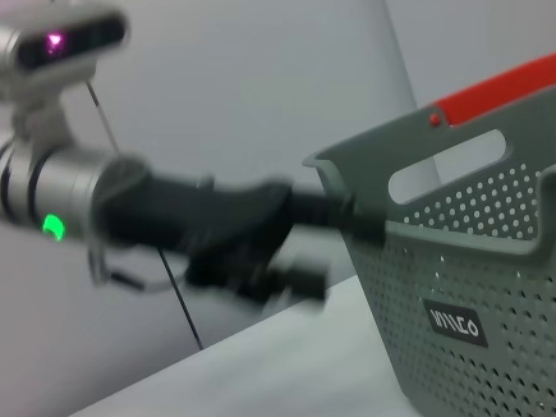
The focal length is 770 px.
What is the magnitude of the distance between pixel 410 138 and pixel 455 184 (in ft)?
0.18

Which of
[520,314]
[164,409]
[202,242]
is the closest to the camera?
[520,314]

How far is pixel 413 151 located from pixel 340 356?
214mm

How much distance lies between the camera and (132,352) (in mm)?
859

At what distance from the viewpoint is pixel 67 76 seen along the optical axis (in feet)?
1.47

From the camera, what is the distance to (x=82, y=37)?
0.44 m

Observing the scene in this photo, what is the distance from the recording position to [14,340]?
81.5 centimetres

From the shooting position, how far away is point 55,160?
1.533 feet

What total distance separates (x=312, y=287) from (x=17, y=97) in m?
0.20

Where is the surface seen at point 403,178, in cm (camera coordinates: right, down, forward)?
(15.2, -3.7, 93.6)

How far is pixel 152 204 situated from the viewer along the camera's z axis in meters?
0.45

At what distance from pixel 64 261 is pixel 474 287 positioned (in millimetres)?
556

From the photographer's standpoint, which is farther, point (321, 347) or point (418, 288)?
point (321, 347)

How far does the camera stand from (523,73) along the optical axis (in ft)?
2.00

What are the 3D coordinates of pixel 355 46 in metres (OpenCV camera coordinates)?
(0.090, -0.186, 0.901)

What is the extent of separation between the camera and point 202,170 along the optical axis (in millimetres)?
873

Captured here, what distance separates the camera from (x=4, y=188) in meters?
0.47

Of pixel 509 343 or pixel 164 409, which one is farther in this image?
pixel 164 409

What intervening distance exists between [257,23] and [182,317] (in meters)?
0.34

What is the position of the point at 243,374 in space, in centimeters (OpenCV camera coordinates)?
(-3.3, 15.8, 73.8)

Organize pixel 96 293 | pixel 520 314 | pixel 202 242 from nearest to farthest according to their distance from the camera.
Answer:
pixel 520 314, pixel 202 242, pixel 96 293

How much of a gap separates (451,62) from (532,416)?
1.658ft
